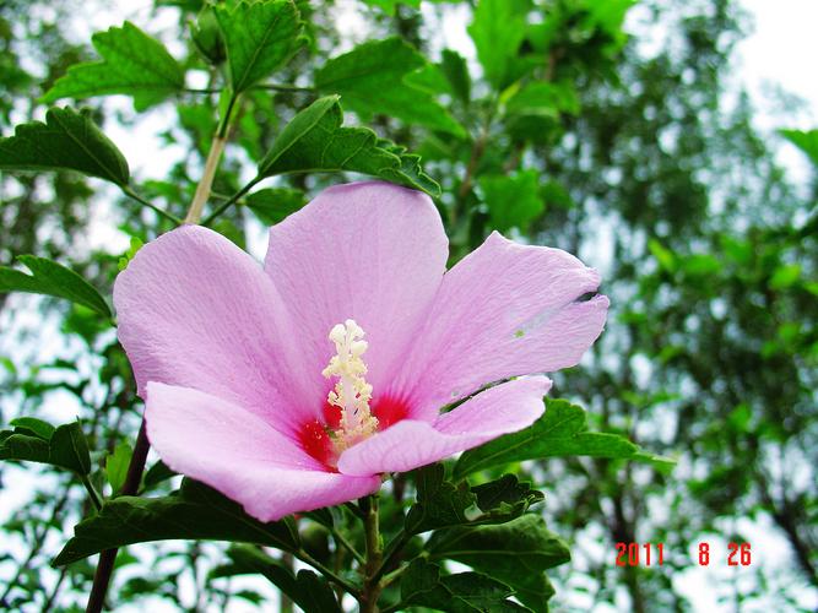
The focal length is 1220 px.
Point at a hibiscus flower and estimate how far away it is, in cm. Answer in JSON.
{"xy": [342, 347], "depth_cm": 23.8}
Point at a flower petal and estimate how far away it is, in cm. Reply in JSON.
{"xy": [240, 454], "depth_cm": 20.5}
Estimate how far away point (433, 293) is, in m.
0.245
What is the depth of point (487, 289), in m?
0.238
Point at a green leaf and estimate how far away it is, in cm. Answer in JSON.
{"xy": [174, 524], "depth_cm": 22.4}
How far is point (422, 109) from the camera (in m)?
0.329
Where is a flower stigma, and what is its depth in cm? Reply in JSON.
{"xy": [350, 386], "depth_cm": 24.0}
